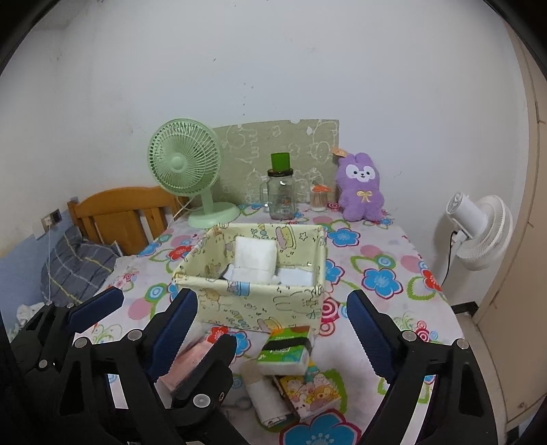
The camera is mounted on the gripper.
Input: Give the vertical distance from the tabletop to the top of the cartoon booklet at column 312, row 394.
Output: 1.1 inches
